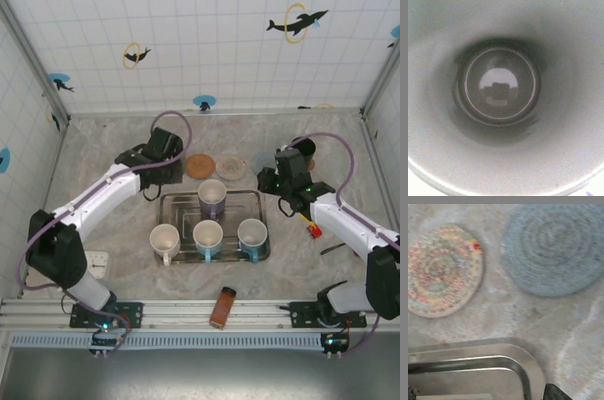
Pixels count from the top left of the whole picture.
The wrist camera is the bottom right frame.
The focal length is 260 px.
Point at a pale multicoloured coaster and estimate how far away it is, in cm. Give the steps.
Position in the image: (439, 270)
Endpoints: (416, 314), (466, 231)
Span in the image = √((466 − 416)² + (314 − 231)²) = 97 px
Real span ≈ 10.4 cm
Distance = focal length × real span ÷ span in the image = 260 × 10.4 ÷ 97 = 27.9 cm
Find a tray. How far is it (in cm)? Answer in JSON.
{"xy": [484, 372], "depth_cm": 23.3}
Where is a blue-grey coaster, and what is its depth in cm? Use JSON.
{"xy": [558, 242], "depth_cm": 23.8}
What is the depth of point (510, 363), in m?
0.221
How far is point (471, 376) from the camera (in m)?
0.236
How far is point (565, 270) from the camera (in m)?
0.228
